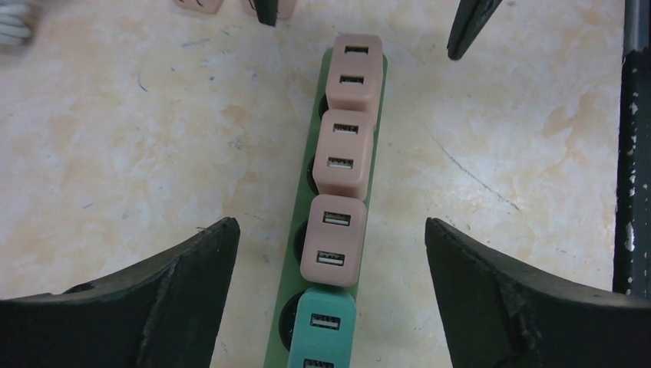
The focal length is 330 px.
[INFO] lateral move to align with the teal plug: Left: 0.2 cm
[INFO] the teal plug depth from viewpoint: 14.1 cm
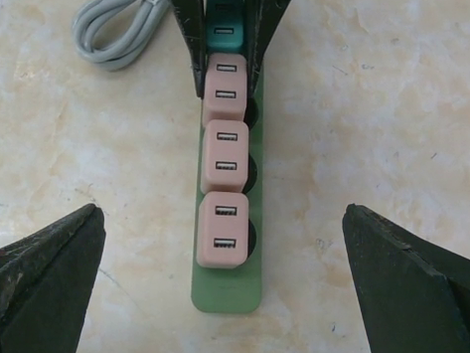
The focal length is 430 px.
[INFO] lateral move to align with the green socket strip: Left: 0.5 cm
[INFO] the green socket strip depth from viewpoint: 29.2 cm
